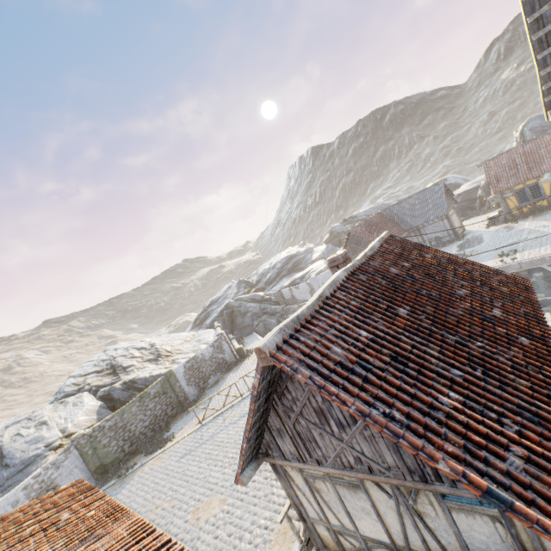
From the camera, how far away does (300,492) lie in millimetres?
6672

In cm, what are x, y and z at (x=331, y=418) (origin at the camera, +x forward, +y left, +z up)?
(481, -97, -250)

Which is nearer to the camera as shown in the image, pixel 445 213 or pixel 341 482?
pixel 341 482

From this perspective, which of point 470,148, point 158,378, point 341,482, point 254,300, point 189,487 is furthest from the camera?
point 470,148

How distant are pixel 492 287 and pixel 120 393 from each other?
24.4m

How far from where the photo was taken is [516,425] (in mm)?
3750

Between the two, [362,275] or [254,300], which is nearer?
[362,275]

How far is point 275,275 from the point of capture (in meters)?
44.4

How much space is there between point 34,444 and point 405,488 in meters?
21.7

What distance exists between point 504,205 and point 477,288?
2448cm

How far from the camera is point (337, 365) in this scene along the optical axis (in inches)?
164

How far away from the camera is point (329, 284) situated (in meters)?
6.00

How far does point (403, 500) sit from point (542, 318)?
16.9ft

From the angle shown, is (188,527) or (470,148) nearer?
(188,527)

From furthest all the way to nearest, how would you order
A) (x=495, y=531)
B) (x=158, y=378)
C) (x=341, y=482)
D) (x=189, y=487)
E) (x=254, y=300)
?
1. (x=254, y=300)
2. (x=158, y=378)
3. (x=189, y=487)
4. (x=341, y=482)
5. (x=495, y=531)

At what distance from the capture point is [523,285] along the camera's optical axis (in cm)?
787

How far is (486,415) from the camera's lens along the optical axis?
3779 millimetres

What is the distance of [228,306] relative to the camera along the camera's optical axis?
36625 mm

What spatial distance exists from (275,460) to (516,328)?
19.5 feet

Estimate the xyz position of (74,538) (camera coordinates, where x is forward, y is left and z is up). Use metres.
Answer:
(6.55, 4.78, -6.25)

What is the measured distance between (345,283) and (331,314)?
52.6 inches

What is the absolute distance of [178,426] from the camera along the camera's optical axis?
1870 centimetres

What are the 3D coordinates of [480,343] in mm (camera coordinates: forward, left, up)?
(5109, -3808, -1269)
